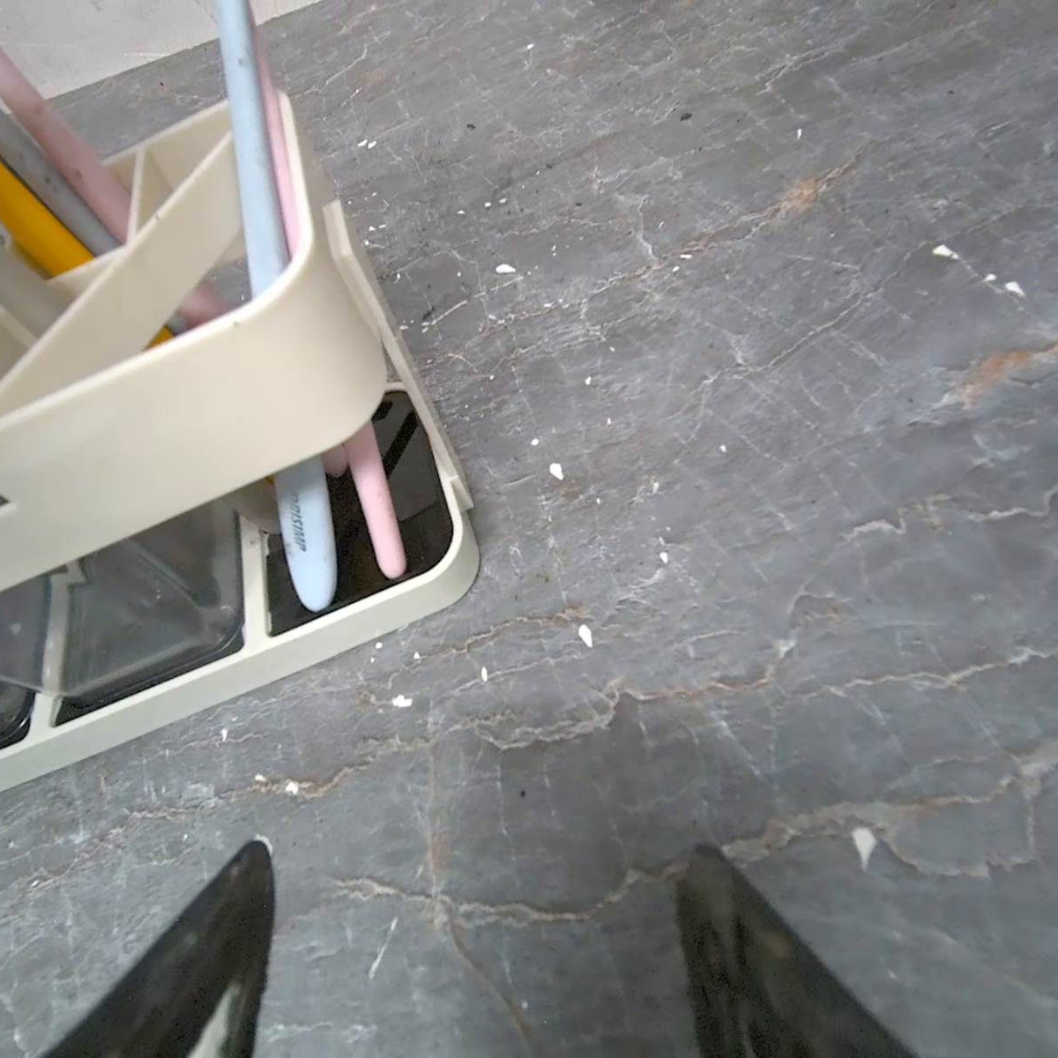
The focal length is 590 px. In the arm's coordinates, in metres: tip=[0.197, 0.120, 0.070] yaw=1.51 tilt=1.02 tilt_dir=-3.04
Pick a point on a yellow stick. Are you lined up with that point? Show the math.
Yellow stick: pixel (44, 240)
Where the gripper would land if it went straight down: (553, 882)
Error right in the picture ≈ -0.086 m
Error up in the picture ≈ 0.109 m
Picture right, in the arm's axes = (cos(yaw), sin(yaw)) = (cos(1.51), sin(1.51)) = (0.061, 0.998)
Picture up, in the arm's axes = (-sin(yaw), cos(yaw)) = (-0.998, 0.061)
Move = error right · picture right + error up · picture up = -0.086 · (0.061, 0.998) + 0.109 · (-0.998, 0.061) = (-0.114, -0.079) m
Target = tip + move = (0.197, 0.120) + (-0.114, -0.079) = (0.083, 0.041) m
Distance to move = √((-0.114)² + (-0.079)²) = 0.139 m
Lined up (within 0.02 m)? 0.139 ≥ 0.02, so no
